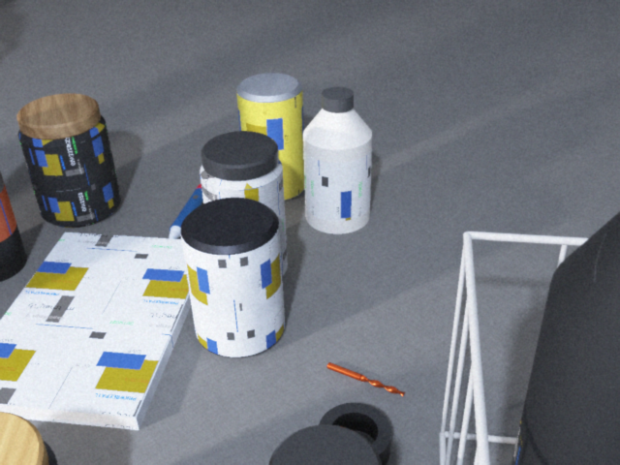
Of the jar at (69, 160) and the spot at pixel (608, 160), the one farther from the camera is the spot at pixel (608, 160).
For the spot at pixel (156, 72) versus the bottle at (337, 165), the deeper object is the spot at pixel (156, 72).
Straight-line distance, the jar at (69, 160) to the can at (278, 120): 20.4 centimetres.
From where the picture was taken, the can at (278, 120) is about 70.2 centimetres away.
